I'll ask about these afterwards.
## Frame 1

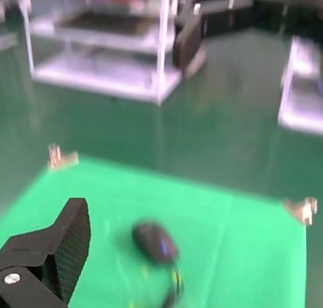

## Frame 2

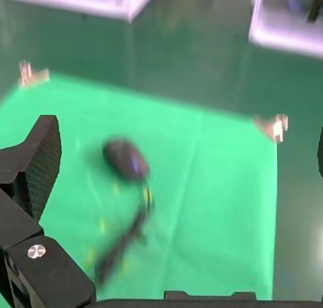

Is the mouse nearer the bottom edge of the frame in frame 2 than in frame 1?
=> No.
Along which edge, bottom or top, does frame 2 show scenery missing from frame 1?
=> Bottom.
